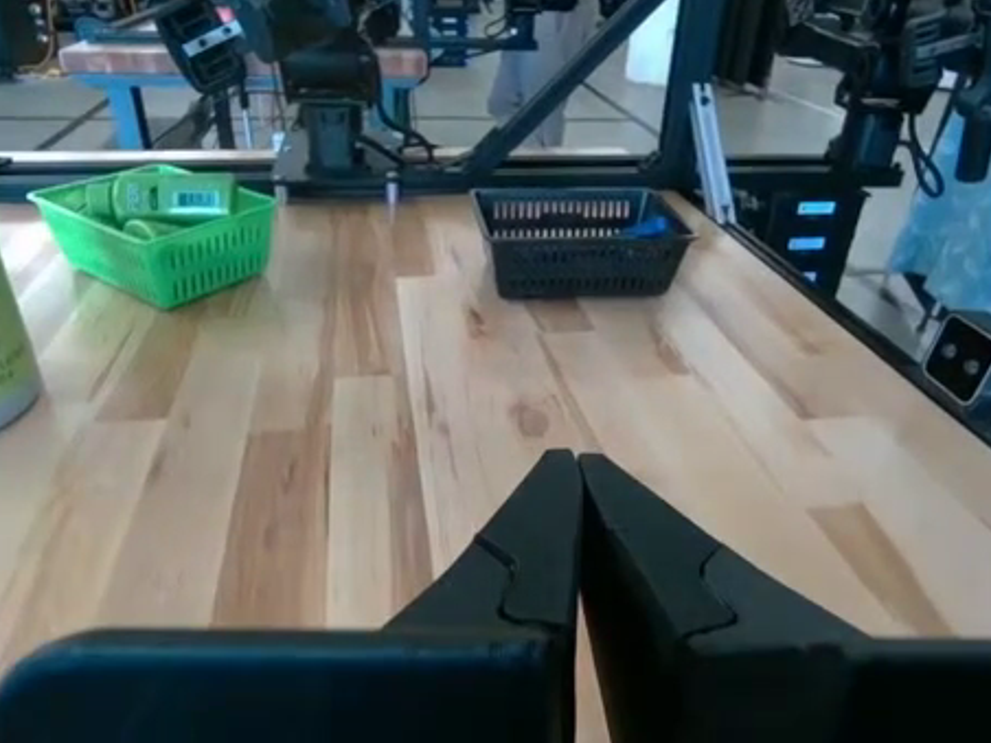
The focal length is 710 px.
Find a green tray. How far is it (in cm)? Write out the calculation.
Pixel: (178, 268)
Opposite edges: (54, 233), (268, 255)
Apparent size = √((268 − 54)² + (255 − 233)²) = 215 px
Actual size ≈ 15.3 cm
Distance from the camera = focal length × actual size ÷ apparent size = 710 × 15.3 ÷ 215 = 50.5 cm
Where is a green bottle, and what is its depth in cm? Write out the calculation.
Pixel: (139, 196)
Opposite edges: (89, 199), (233, 195)
Apparent size = √((233 − 89)² + (199 − 195)²) = 144 px
Actual size ≈ 10.0 cm
Distance from the camera = focal length × actual size ÷ apparent size = 710 × 10.0 ÷ 144 = 49.3 cm
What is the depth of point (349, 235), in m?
0.634
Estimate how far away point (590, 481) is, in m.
0.093
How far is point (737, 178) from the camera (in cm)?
79.9
